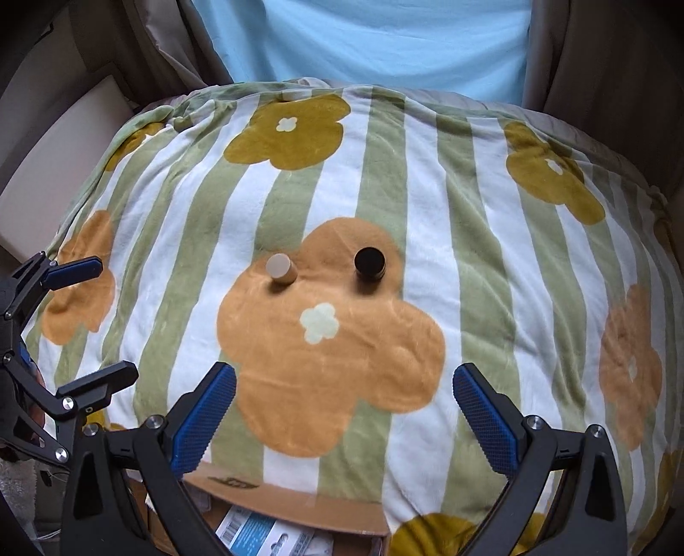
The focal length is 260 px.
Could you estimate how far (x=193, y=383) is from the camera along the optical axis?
26.6 centimetres

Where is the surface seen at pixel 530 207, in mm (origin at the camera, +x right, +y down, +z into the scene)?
(296, -132, 319)

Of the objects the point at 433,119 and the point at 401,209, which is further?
the point at 433,119

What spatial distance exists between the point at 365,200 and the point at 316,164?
11.3 cm

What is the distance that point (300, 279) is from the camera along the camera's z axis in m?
0.320

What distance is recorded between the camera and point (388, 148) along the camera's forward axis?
1.279ft

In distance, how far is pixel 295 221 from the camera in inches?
13.63

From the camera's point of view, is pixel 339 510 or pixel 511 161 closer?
pixel 339 510

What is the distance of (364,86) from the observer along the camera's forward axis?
46.2cm

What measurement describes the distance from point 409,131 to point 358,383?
0.433 m

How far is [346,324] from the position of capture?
284 mm

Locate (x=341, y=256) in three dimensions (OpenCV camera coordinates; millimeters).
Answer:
(0, -43, 323)

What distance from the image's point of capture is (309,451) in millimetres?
233

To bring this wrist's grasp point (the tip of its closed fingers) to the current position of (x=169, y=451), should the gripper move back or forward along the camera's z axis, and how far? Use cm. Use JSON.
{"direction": "back", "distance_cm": 7.5}

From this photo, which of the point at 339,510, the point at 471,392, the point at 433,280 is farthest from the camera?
the point at 433,280

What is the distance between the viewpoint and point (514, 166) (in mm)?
356

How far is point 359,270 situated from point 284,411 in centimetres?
17.5

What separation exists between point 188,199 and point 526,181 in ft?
1.912

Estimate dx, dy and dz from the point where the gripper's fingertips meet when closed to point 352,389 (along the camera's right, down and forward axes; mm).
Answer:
(10, 64, 126)

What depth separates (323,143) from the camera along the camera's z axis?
40.6 centimetres

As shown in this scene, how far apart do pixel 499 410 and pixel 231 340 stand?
0.287 metres

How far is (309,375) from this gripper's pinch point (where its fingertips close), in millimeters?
149

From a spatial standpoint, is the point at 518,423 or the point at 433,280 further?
the point at 433,280

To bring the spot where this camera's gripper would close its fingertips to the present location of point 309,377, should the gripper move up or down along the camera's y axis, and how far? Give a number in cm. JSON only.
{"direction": "down", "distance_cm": 5.4}

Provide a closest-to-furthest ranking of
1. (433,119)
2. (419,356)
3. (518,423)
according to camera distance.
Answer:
(518,423), (419,356), (433,119)

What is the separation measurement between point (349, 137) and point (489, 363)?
409mm

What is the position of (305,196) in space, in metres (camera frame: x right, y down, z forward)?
(-0.053, -0.136, 0.360)
